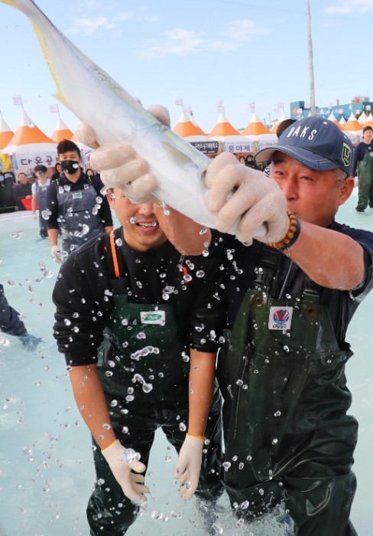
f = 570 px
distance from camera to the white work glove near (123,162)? about 104 centimeters
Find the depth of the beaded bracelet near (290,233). about 116 centimeters
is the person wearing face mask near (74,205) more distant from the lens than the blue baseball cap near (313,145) yes
